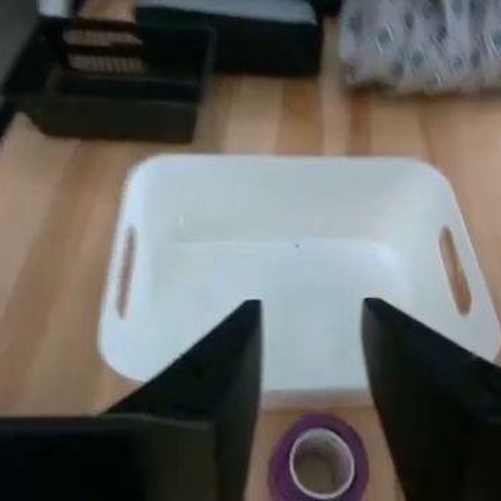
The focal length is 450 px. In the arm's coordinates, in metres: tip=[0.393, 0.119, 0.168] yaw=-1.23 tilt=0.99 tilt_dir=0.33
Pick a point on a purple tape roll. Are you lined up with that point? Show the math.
Purple tape roll: at (319, 464)
Going straight down, the gripper lands at: (299, 449)
Offset right in the image ≈ 0.012 m
Offset up in the image ≈ -0.001 m
Image right, in the arm's axes = (cos(yaw), sin(yaw)) = (cos(-1.23), sin(-1.23)) = (0.334, -0.942)
Image up, in the arm's axes = (-sin(yaw), cos(yaw)) = (0.942, 0.334)
Move = offset right × image right + offset up × image up = 0.012 × (0.334, -0.942) + (-0.001) × (0.942, 0.334) = (0.003, -0.012) m
Target = tip + move = (0.393, 0.119) + (0.003, -0.012) = (0.396, 0.107) m
Length of the move = √(0.003² + (-0.012)²) = 0.012 m
Lined up (within 0.02 m)? 0.012 < 0.02, so yes
